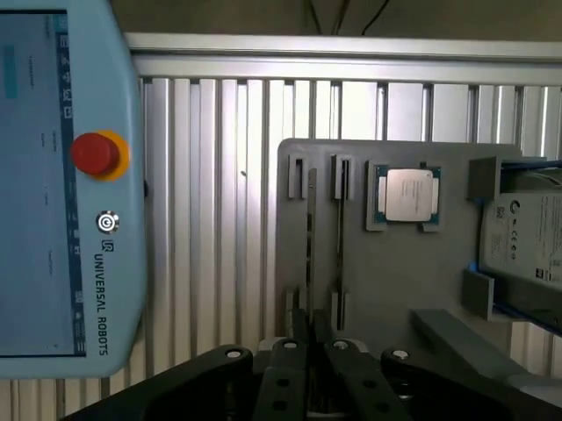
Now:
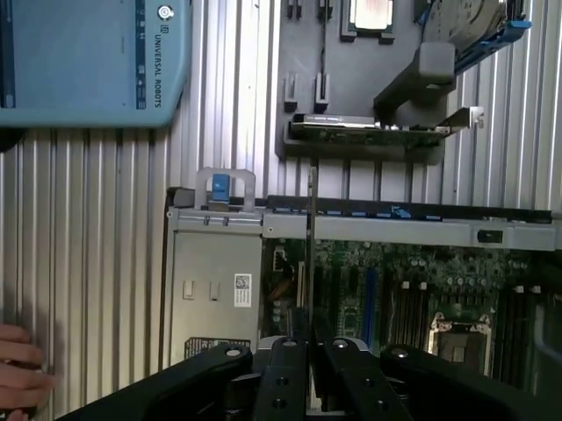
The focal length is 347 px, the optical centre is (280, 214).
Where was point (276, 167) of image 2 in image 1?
hidden
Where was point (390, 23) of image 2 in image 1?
[435, 211]
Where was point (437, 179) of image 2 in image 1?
hidden
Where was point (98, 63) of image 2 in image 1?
[17, 290]
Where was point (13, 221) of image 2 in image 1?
out of view
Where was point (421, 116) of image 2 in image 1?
[476, 327]
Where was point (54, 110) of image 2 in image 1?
out of view
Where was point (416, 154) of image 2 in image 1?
hidden
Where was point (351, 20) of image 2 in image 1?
[380, 209]
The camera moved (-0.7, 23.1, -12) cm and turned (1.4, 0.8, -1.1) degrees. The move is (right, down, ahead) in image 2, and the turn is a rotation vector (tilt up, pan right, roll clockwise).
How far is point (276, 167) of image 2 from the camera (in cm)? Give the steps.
Same point in image 1: hidden, so can't triangulate
Depth by eye ~ 42.5 cm
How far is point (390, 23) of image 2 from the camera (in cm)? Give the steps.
Same point in image 1: (435, 211)
Lens distortion: small
Corrected for the turn = (435, 211) rotated by (-1.4, -0.8, 1.1) degrees = (429, 222)
Disparity in y = 222 - 23 = 199 px
Pixels from centre = 222 - 214 = 8 px
Depth = (focal length * move down - pixels from centre * move ahead) / disparity = (347 * 23.1 - 8 * (-12)) / 199 = (8015.7 - (-96)) / 199 = 8111.7 / 199 = 40.8 cm
